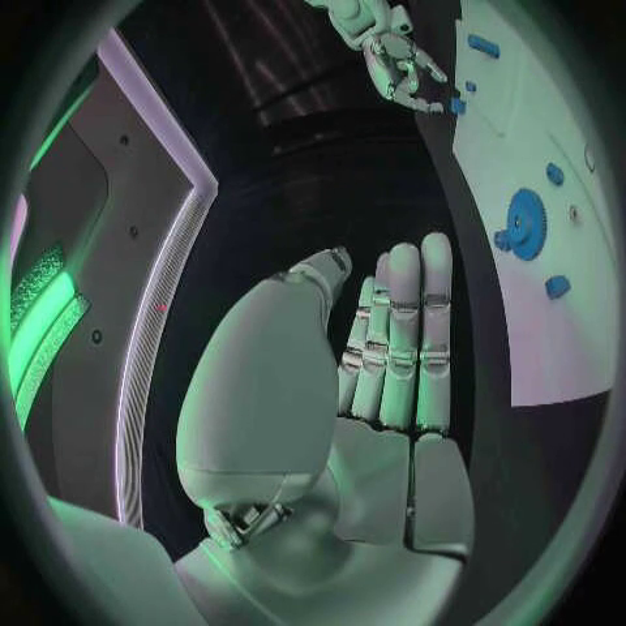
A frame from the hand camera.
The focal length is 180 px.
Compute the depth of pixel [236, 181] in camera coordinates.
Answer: 1256 mm
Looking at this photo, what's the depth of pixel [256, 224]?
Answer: 958 mm
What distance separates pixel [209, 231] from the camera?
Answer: 1145 mm
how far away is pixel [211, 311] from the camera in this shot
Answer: 867 mm
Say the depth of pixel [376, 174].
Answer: 794 mm
